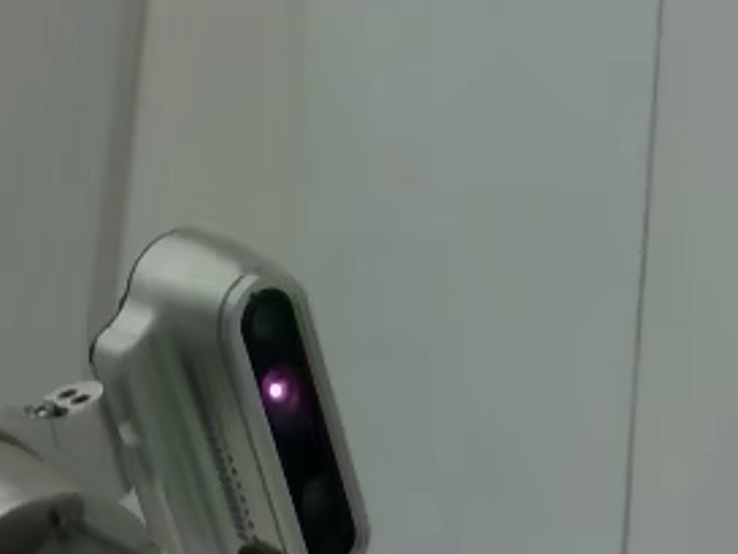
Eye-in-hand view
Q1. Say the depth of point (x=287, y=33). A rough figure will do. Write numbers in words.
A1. one thousand ninety-four millimetres

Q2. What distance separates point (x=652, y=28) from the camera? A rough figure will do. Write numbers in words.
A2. seven hundred thirty-eight millimetres

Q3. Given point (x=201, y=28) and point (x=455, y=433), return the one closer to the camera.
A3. point (x=455, y=433)

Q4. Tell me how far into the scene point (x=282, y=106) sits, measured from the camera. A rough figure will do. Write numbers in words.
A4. one thousand eighty-six millimetres

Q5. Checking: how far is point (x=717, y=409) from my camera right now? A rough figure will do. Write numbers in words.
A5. six hundred sixty-two millimetres

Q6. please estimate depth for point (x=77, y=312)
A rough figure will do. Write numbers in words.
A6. one thousand four hundred fourteen millimetres

